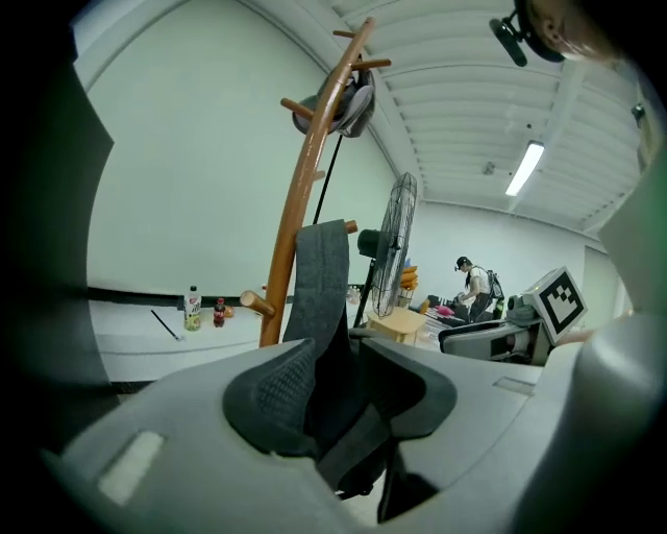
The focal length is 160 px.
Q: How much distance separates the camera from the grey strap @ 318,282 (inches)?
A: Around 7.5 inches.
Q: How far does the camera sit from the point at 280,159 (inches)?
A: Around 36.2 inches.
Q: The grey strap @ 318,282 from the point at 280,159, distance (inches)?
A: Around 43.0 inches.
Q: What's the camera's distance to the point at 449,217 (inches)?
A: Around 112.2 inches.
